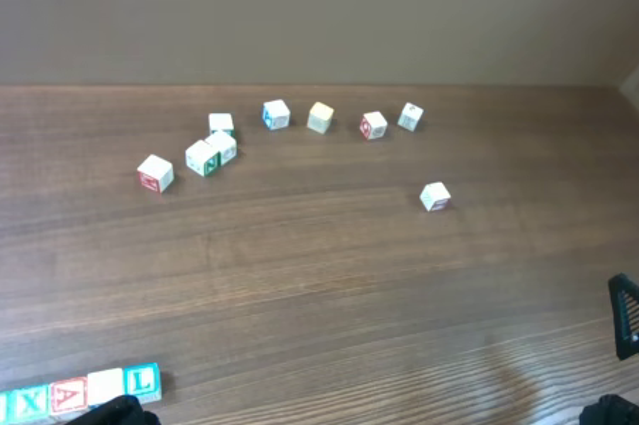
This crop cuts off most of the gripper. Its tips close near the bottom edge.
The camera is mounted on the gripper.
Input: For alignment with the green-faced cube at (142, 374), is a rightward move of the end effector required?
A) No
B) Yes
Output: A
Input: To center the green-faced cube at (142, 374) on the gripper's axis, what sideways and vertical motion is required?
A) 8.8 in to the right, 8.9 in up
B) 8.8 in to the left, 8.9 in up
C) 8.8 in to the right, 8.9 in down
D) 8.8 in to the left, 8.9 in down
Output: D
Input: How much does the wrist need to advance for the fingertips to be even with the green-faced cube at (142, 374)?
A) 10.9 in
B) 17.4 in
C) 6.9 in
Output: A
